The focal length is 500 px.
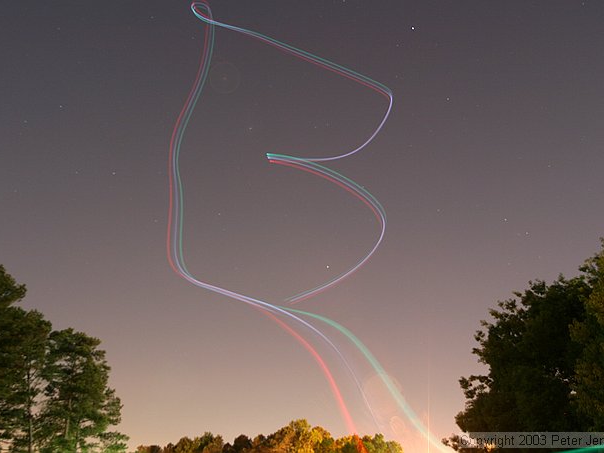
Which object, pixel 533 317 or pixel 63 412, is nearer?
pixel 533 317

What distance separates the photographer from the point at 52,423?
125 ft

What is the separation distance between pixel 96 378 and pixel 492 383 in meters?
31.1

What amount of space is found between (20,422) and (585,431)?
119 feet

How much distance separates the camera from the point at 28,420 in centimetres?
3682

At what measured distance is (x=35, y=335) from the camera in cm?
3403

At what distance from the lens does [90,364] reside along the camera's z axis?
42.2 meters

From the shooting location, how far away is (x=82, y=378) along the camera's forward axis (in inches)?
1609

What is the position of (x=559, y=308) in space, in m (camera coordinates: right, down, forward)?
(13.74, 4.37, 26.69)

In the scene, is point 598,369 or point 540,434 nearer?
point 598,369

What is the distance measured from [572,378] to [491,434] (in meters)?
6.11

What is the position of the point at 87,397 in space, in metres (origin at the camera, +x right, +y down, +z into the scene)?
(-17.57, 14.00, 40.48)

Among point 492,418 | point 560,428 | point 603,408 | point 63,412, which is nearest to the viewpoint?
point 603,408

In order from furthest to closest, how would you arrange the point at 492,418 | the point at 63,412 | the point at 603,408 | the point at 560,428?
the point at 63,412 > the point at 492,418 > the point at 560,428 > the point at 603,408

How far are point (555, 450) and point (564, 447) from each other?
1.13 m

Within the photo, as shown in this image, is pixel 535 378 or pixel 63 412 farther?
pixel 63 412

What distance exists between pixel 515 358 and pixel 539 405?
364cm

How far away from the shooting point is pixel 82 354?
139ft

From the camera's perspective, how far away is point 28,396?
124 feet

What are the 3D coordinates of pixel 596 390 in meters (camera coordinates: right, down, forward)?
(12.20, 6.79, 20.75)

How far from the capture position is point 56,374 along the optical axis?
39.9 meters

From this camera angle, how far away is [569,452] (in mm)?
23202

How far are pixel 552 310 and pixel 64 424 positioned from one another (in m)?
37.0
